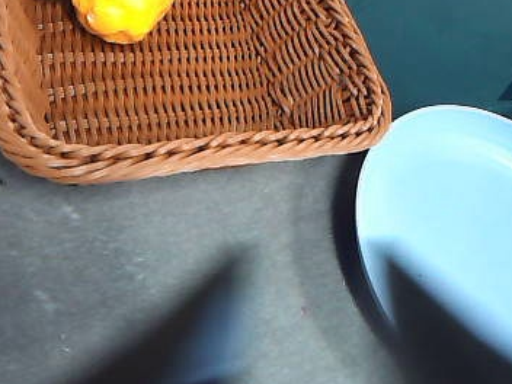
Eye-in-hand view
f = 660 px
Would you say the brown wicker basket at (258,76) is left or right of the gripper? It's left for the brown wicker basket.
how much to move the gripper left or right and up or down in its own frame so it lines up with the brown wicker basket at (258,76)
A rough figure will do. The gripper should go 1 in to the left and 2 in down.
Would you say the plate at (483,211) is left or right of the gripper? It's right for the plate at (483,211).
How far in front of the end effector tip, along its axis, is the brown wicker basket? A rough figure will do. The brown wicker basket: 11 in.
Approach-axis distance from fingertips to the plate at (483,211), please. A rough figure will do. Approximately 10 in.
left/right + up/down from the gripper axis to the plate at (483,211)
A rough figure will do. To center the plate at (483,211) on the tool axis, the gripper moves 4 in to the right and 6 in down.
